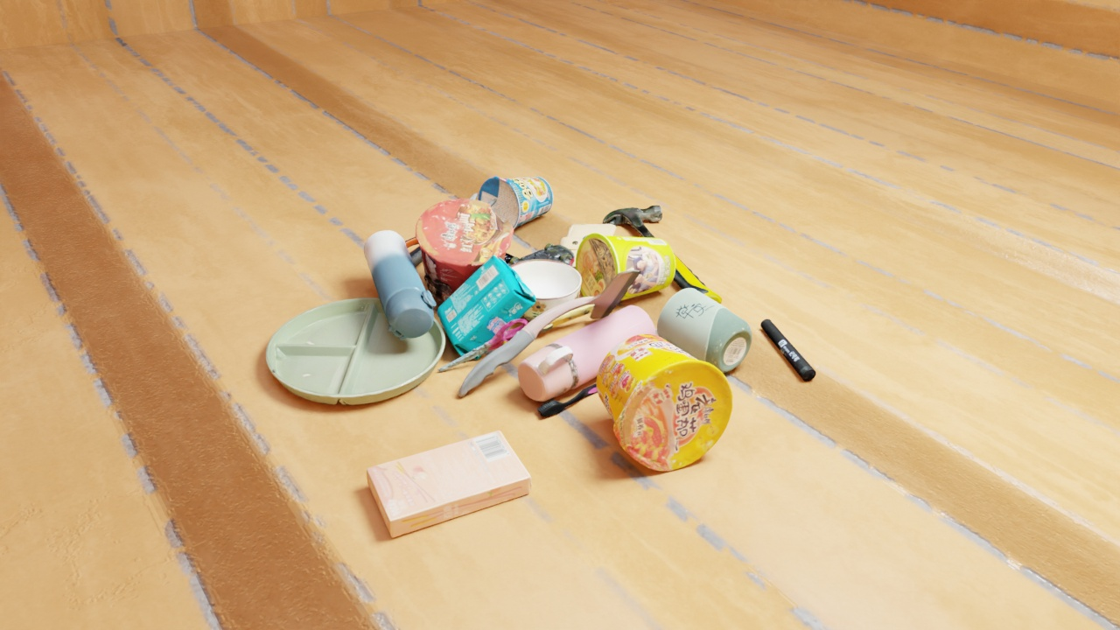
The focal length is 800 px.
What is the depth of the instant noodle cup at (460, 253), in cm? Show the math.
Edge pixels: (426, 286), (510, 223)
Physical size parallel to the image plane ≈ 15.3 cm
Size in pixels = √((510 - 426)² + (286 - 223)²) = 105 px
Distance from the camera = focal length × physical size / size in pixels = 800 × 15.3 / 105 = 116.6 cm
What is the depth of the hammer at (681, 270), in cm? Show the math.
Edge pixels: (613, 210), (720, 302)
Physical size parallel to the image plane ≈ 23.3 cm
Size in pixels = √((720 - 613)² + (302 - 210)²) = 141 px
Distance from the camera = focal length × physical size / size in pixels = 800 × 23.3 / 141 = 132.2 cm
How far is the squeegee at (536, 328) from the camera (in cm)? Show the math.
Edge pixels: (467, 374), (635, 279)
Physical size parallel to the image plane ≈ 24.6 cm
Size in pixels = √((635 - 467)² + (374 - 279)²) = 193 px
Distance from the camera = focal length × physical size / size in pixels = 800 × 24.6 / 193 = 102.0 cm
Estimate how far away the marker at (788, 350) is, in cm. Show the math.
Edge pixels: (761, 322), (812, 379)
Physical size parallel to the image plane ≈ 10.6 cm
Size in pixels = √((812 - 761)² + (379 - 322)²) = 76 px
Distance from the camera = focal length × physical size / size in pixels = 800 × 10.6 / 76 = 111.6 cm
